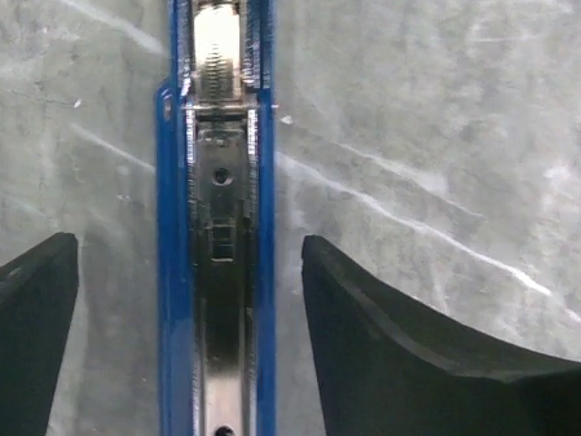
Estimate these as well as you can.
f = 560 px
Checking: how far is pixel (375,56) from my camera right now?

157 mm

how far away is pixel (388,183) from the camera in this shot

168 mm

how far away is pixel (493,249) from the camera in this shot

181 mm

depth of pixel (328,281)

125 mm

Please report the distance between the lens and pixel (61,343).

134 mm

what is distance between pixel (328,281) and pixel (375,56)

68 mm

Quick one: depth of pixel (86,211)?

154 mm

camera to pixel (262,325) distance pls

158 mm

